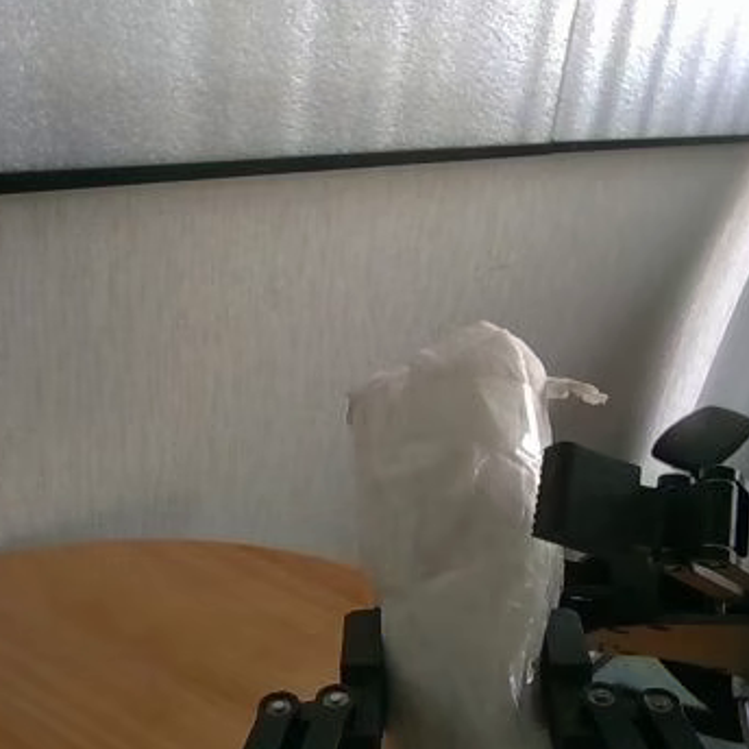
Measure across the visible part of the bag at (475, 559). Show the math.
Real size ~ 4.1 cm
Endpoints: (359, 546), (560, 570)
Size in pixels = sqrt((560 - 359)**2 + (570 - 546)**2) = 202 px
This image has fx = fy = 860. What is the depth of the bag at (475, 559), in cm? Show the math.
Distance from the camera = focal length * real size / size in pixels = 860 * 4.1 / 202 = 17.5 cm
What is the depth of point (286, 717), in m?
0.142
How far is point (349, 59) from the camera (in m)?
0.590
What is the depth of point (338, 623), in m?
0.535
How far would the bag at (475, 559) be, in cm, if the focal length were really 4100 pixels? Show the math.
Distance from the camera = focal length * real size / size in pixels = 4100 * 4.1 / 202 = 83.2 cm
